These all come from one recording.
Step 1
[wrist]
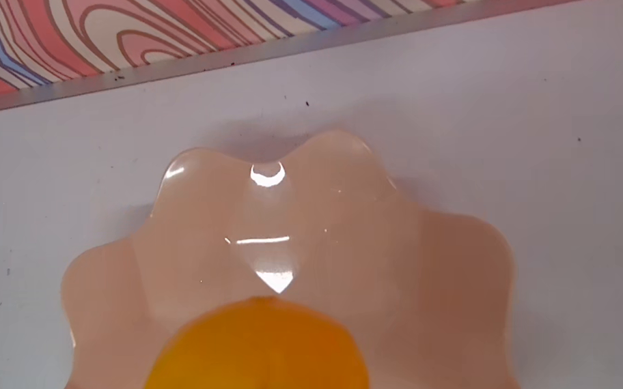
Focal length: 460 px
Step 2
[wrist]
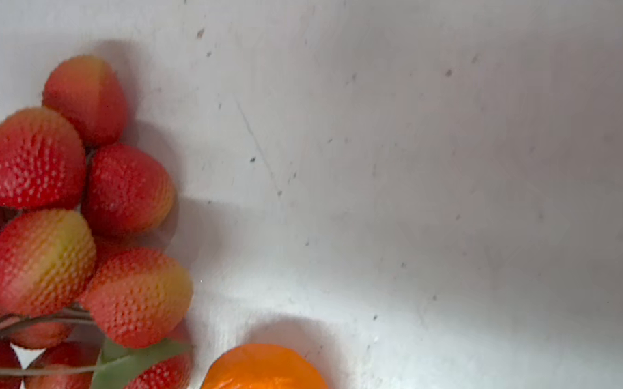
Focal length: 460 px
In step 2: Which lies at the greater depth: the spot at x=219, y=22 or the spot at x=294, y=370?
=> The spot at x=219, y=22
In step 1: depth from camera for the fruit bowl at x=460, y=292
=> Roughly 25.0 centimetres
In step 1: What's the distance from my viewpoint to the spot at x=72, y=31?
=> Roughly 40.8 centimetres
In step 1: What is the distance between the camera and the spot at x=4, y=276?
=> Roughly 33.7 centimetres
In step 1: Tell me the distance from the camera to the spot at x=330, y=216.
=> Roughly 29.2 centimetres
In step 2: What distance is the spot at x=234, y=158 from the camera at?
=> Roughly 20.1 centimetres
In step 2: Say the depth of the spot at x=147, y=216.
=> Roughly 18.4 centimetres
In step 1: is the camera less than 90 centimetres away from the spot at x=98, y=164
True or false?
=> True
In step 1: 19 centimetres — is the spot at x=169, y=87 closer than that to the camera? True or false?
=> False
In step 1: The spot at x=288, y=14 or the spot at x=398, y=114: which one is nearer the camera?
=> The spot at x=398, y=114
